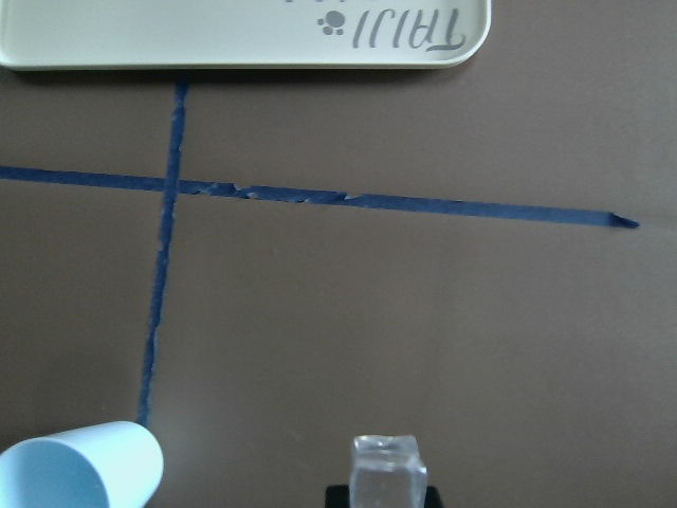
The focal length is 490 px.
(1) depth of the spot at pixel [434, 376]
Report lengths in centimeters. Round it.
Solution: 33
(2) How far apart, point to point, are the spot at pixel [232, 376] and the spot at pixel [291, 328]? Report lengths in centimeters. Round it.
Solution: 5
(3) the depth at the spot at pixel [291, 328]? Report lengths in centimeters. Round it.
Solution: 34
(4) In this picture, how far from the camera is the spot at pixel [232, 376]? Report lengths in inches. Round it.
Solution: 13
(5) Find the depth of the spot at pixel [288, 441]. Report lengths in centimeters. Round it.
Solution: 33
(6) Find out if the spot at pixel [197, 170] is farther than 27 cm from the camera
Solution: Yes.
